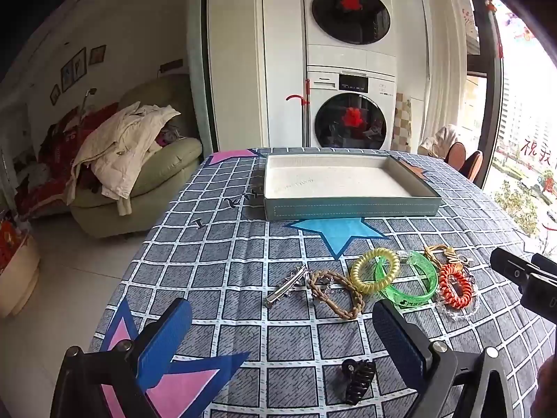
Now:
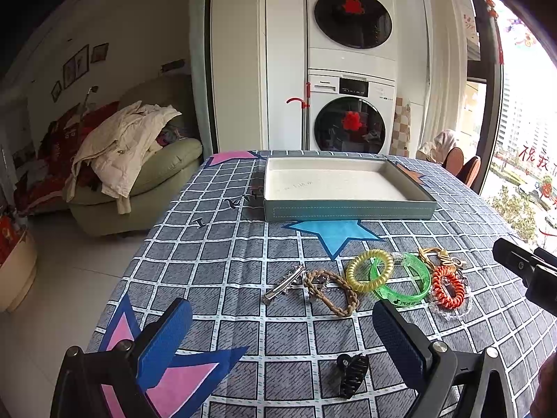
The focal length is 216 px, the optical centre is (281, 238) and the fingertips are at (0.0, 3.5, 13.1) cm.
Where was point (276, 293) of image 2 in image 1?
[278, 295]
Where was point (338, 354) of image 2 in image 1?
[343, 359]
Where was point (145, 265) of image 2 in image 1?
[144, 268]
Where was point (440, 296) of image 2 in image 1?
[447, 296]
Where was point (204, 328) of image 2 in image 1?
[204, 333]
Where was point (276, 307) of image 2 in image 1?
[278, 310]
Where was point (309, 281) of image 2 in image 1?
[312, 282]
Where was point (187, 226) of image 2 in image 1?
[186, 227]
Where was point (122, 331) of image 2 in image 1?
[122, 335]
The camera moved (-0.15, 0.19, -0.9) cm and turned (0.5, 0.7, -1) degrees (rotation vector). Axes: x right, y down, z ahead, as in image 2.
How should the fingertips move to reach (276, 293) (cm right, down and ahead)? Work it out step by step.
In image 1: (278, 295)
Lens distortion: small
Corrected for the turn = (278, 295) rotated by (-0.5, -0.7, 1) degrees = (274, 297)
Disparity in y = 297 − 293 = 4 px, too small to triangulate
Depth ≈ 20.5 cm
Right of the camera ≈ -0.5 cm
Down from the camera ≈ 5.4 cm
Offset = (right, down, depth) − fingertips = (-0.5, 5.4, 20.5) − (0.0, 3.5, 13.1) = (-0.5, 1.9, 7.4) cm
If I closed now, would that point be between the fingertips? no
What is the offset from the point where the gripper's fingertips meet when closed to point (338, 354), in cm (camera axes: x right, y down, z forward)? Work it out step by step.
In image 1: (343, 359)
Lens distortion: too large to triangulate
Depth ≈ 15.9 cm
Right of the camera ≈ 4.9 cm
Down from the camera ≈ 9.9 cm
Offset = (right, down, depth) − fingertips = (4.9, 9.9, 15.9) − (0.0, 3.5, 13.1) = (4.9, 6.4, 2.8) cm
If I closed now, would that point be between the fingertips? no
